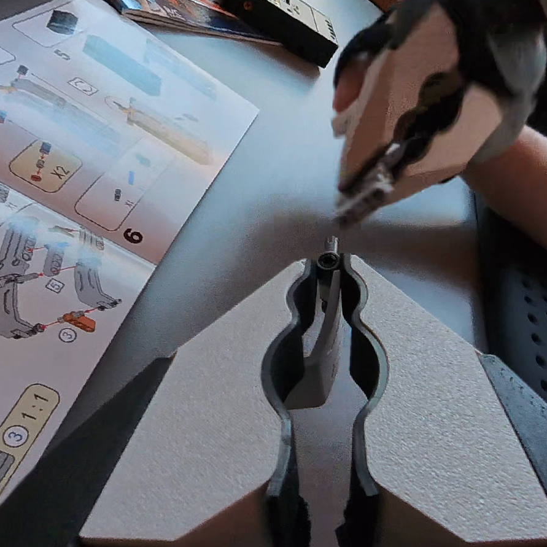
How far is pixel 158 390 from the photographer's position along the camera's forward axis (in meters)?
0.090

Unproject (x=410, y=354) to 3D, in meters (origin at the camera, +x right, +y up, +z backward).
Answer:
(0.027, -0.016, -0.092)

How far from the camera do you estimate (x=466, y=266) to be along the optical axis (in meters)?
0.379

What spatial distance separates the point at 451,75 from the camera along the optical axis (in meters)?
0.248

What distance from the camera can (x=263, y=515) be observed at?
2.71 inches

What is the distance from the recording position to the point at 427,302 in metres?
0.318

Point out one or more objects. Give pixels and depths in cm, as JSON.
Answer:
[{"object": "small black box", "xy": [279, 14], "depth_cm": 43.5}, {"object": "grey table", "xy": [285, 177], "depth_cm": 32.2}]

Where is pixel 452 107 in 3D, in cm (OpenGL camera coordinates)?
(8.7, 7.9, -23.3)

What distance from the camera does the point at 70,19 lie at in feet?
1.005

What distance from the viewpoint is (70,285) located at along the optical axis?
177 millimetres

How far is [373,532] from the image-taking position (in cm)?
7.0
